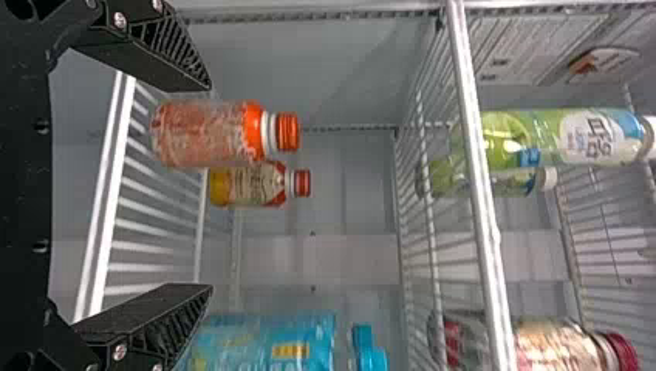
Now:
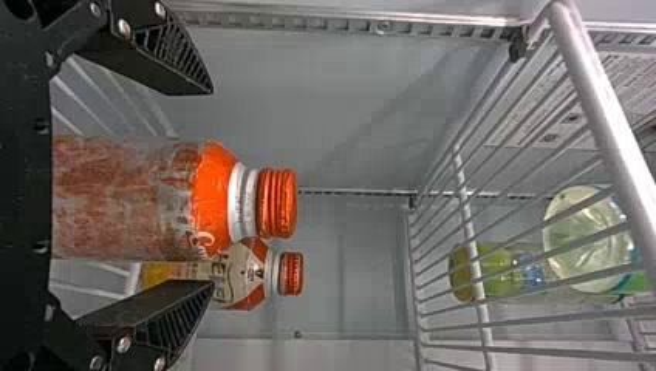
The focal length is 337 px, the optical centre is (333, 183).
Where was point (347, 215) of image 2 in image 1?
[346, 146]
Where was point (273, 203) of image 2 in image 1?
[285, 132]
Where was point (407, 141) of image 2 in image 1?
[383, 86]
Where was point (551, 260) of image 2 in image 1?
[450, 159]
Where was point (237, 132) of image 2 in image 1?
[258, 88]
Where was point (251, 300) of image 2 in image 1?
[277, 200]
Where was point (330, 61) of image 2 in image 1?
[317, 37]
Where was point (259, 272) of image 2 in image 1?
[281, 182]
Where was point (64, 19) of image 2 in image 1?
on the gripper
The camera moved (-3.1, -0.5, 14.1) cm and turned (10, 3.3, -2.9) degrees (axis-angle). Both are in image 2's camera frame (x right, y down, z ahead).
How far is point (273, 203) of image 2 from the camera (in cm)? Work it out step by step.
In image 1: (285, 132)
Lens distortion: small
Corrected for the turn = (285, 132) rotated by (-10, -3.3, 2.9) degrees = (267, 188)
Parallax in y = 188 - 203 = -15 px
Pixels from centre = 188 - 183 = 5 px
Depth = (focal length * move down - pixels from centre * move ahead) / parallax = (337 * (-0.5) - 5 * 14.1) / (-15) = (-168.5 - 70.5) / (-15) = -239 / (-15) = 15.9 cm
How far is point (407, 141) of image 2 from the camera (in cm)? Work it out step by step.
In image 1: (383, 86)
Lens distortion: small
Corrected for the turn = (383, 86) rotated by (-10, -3.3, 2.9) degrees = (365, 150)
Parallax in x = 365 - 407 = -42 px
Pixels from centre = 365 - 333 = 32 px
Depth = (focal length * move right - pixels from centre * move ahead) / parallax = (337 * (-3.1) - 32 * 14.1) / (-42) = (-1044.7 - 451.2) / (-42) = -1495.9 / (-42) = 35.6 cm
